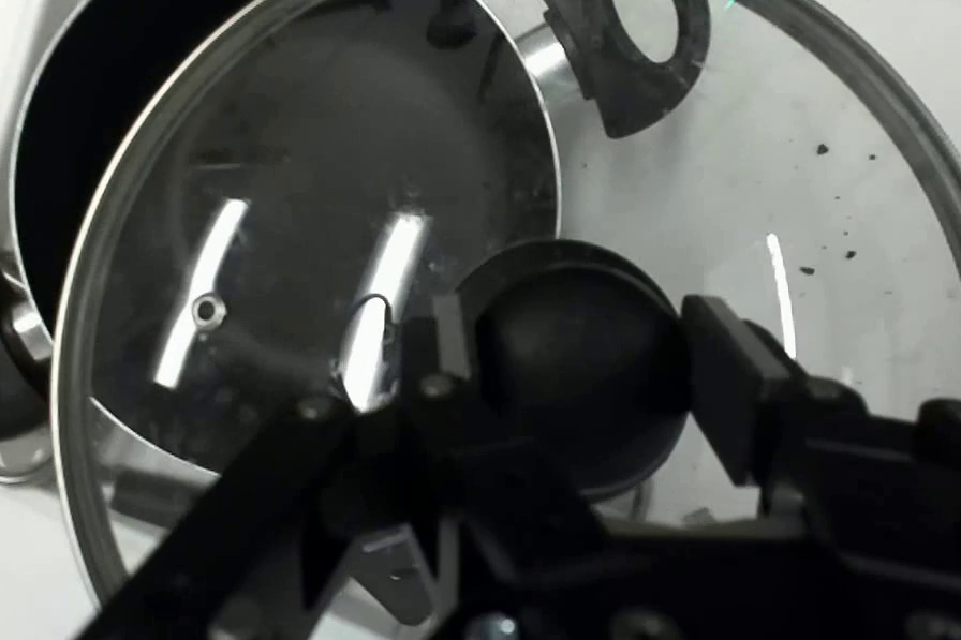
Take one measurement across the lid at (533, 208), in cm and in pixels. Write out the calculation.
Actual span ≈ 24.3 cm
Opposite edges: (65, 299), (940, 130)
Span in pixels = sqrt((940 - 65)^2 + (299 - 130)^2) = 891 px
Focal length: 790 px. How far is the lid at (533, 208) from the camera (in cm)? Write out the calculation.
Distance from the camera = focal length * actual span / span in pixels = 790 * 24.3 / 891 = 21.5 cm
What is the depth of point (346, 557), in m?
0.12
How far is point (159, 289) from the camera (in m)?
0.22
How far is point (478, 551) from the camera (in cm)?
9.4
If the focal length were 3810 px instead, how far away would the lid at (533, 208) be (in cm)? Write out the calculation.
Distance from the camera = focal length * actual span / span in pixels = 3810 * 24.3 / 891 = 103.9 cm
